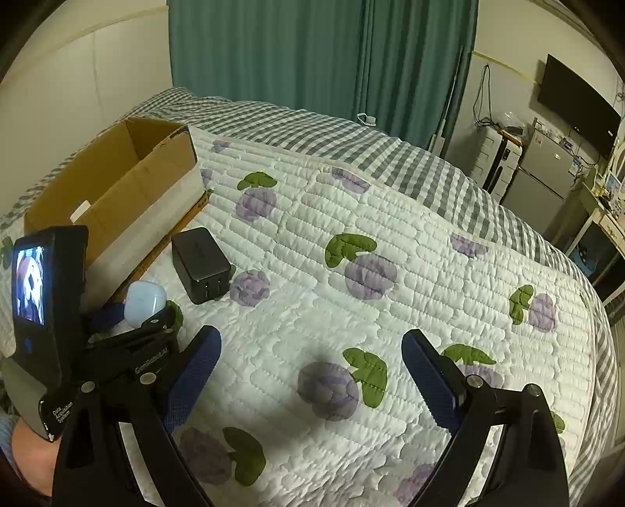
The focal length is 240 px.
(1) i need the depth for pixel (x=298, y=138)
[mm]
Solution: approx. 318mm
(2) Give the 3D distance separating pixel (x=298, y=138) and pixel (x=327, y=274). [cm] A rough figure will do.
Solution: approx. 21cm
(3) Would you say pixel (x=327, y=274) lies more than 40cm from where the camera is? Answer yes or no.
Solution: no
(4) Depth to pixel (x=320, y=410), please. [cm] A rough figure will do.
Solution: approx. 15cm
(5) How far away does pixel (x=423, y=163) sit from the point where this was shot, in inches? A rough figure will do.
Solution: approx. 12in
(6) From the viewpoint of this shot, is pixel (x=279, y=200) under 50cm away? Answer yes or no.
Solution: yes
